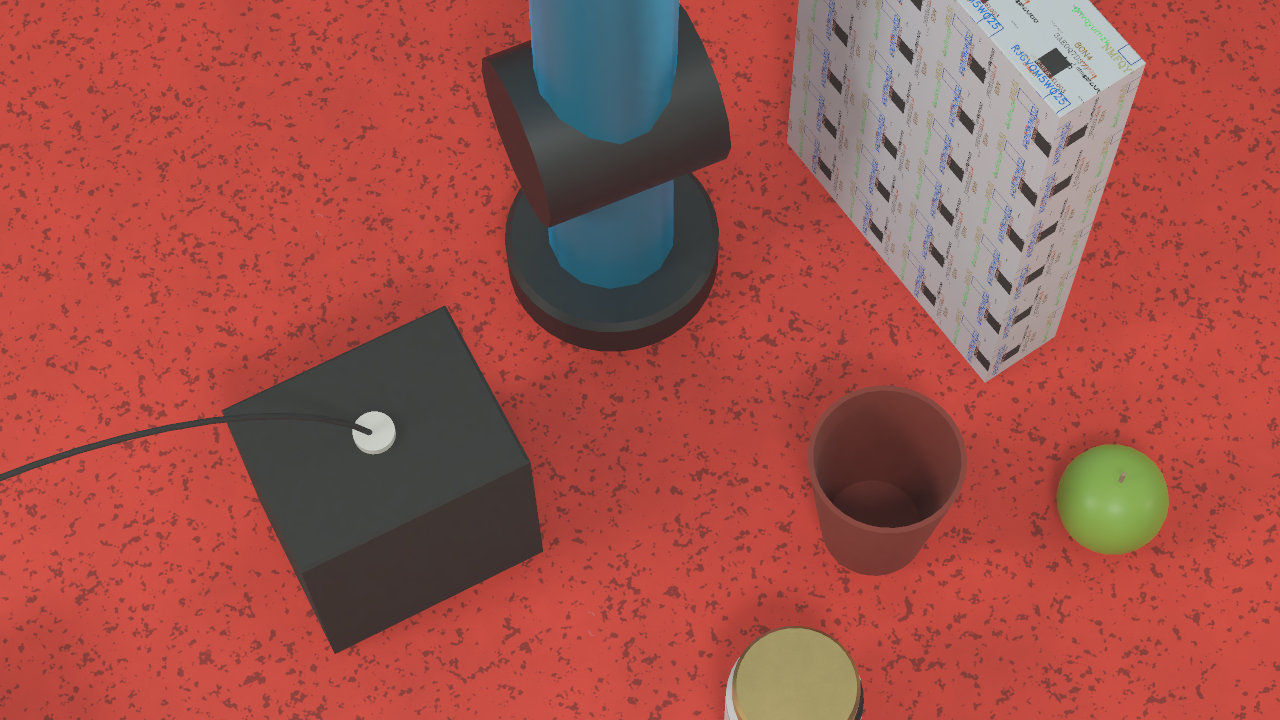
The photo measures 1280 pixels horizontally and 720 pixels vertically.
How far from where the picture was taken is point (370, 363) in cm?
129.7

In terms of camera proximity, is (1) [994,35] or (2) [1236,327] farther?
(2) [1236,327]

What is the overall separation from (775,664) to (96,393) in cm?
44.5

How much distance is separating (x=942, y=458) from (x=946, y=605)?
93 mm

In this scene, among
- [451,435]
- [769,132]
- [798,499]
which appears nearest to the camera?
[451,435]

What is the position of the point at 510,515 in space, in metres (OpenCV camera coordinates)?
(-0.069, 0.083, 1.325)

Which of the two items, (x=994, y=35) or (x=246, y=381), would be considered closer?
(x=994, y=35)

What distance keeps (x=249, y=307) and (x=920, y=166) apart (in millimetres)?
408

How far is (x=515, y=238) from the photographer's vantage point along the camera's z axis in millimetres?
1442

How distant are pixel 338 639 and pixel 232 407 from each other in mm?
153

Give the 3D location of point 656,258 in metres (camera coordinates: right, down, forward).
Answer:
(0.009, -0.058, 1.418)

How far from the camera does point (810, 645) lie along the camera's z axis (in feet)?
4.17

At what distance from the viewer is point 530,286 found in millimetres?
1429

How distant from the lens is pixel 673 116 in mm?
1276

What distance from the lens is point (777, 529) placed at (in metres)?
1.40

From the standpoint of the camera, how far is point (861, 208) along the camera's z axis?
57.32 inches

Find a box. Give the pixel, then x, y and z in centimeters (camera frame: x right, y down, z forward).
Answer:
(966,149), at (16.7, -10.8, 127.4)

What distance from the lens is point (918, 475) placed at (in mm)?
1382
